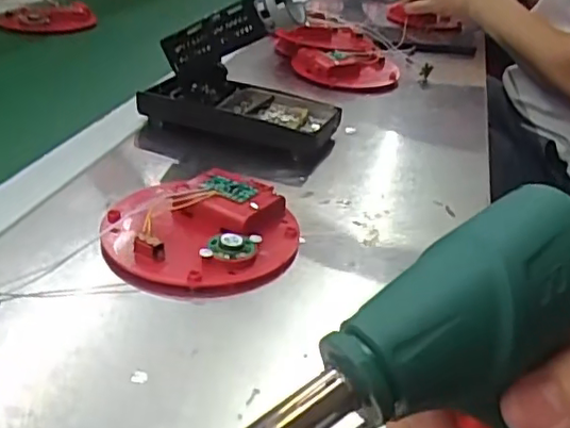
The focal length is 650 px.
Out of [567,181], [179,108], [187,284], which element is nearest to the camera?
[187,284]

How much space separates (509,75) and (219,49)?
2.033 ft

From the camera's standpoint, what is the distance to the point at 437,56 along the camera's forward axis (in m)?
0.835

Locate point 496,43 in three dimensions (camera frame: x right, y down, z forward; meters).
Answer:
(0.327, -0.265, 0.981)

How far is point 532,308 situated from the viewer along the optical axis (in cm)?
17.3

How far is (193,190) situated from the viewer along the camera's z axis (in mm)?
425

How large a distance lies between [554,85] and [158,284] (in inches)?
30.53

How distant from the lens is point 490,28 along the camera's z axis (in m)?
0.972

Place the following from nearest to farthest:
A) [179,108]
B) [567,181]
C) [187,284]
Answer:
[187,284] → [179,108] → [567,181]

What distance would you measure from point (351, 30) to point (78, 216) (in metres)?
0.485

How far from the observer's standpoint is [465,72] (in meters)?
0.870

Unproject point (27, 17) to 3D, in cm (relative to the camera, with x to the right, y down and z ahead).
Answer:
(-34.1, -25.9, 85.7)

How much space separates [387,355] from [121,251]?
0.257 metres

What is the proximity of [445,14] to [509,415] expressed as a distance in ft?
2.959

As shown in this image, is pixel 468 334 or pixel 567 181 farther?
pixel 567 181

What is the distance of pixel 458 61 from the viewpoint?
86.4cm

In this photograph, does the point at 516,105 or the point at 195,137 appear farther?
the point at 516,105

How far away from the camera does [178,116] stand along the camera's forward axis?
55.9cm

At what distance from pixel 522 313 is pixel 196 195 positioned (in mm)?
280

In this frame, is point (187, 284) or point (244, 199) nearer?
point (187, 284)

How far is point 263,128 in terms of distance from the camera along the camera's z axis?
1.737 ft

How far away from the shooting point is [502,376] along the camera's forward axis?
0.574ft

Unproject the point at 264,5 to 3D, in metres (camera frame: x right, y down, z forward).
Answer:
(-0.017, -0.167, 0.514)
